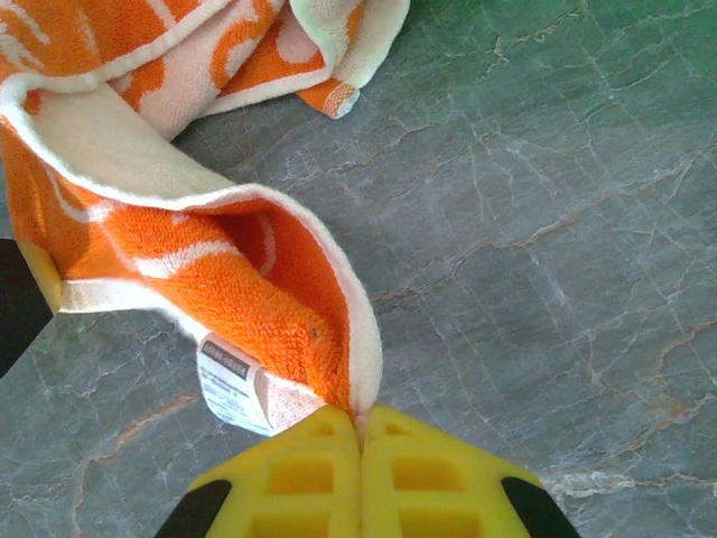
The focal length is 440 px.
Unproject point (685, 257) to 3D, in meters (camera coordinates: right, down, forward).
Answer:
(0.106, -0.003, 0.143)

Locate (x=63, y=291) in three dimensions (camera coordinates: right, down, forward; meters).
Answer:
(-0.126, 0.011, 0.182)

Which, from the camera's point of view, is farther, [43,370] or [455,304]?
[43,370]

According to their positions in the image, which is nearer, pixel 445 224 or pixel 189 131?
pixel 445 224

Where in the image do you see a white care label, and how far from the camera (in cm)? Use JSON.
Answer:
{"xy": [236, 387], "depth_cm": 11.3}

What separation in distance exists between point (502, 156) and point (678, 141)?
0.183ft

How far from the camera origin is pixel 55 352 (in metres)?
0.22

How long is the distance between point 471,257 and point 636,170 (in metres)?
0.06

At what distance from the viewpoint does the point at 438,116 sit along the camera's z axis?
16.7 centimetres

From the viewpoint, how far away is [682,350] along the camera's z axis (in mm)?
142

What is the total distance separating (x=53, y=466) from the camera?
0.22m

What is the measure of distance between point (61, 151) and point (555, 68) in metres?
0.16

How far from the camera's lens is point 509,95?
0.16 m

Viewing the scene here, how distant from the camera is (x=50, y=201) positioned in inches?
6.73

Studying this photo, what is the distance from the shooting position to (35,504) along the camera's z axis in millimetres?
223

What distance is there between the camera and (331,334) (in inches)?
4.10

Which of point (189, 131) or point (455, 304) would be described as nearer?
point (455, 304)

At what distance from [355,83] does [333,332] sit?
0.11 metres
